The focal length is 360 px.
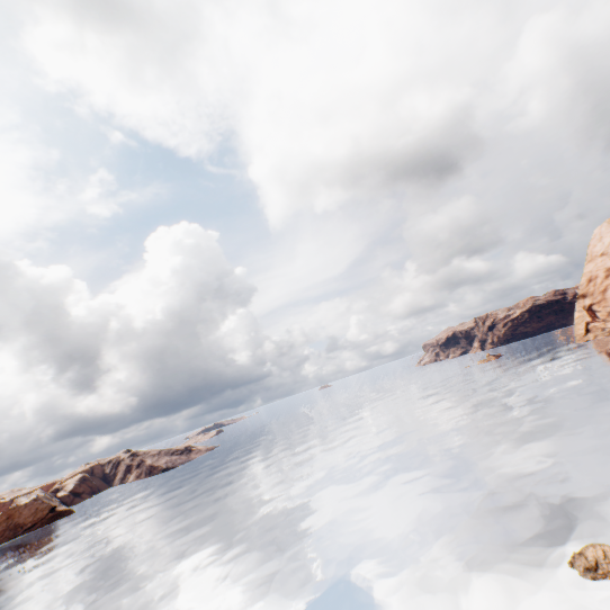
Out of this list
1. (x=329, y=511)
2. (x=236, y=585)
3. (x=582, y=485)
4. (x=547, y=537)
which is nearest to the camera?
(x=547, y=537)

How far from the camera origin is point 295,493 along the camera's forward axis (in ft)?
145

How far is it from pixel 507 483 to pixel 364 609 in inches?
624

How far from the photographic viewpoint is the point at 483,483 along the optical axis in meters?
28.9

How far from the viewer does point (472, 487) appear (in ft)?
94.5

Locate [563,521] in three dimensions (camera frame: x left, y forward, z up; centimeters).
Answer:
(-1557, 2032, -1320)

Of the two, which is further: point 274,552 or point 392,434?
point 392,434

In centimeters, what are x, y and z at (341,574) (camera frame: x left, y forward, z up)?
(-247, 2283, -1821)

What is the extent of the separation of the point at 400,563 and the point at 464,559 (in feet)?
13.4

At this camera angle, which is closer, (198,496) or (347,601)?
(347,601)

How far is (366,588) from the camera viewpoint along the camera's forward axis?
20577 millimetres

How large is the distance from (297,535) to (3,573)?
56.1 meters

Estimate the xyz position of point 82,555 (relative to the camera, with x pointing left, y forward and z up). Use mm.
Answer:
(31453, 49819, -35956)

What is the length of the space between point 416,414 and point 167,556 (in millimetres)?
47330

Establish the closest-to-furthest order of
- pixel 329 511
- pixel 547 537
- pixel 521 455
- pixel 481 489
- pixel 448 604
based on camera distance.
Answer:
pixel 448 604 < pixel 547 537 < pixel 481 489 < pixel 521 455 < pixel 329 511

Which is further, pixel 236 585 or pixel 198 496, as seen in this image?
pixel 198 496

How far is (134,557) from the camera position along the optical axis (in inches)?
1617

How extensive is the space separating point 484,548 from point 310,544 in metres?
14.5

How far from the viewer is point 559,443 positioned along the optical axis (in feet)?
103

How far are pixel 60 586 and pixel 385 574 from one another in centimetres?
4077

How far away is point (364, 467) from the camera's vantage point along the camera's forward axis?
1775 inches

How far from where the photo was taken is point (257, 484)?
55.9 m

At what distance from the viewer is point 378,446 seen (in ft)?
175
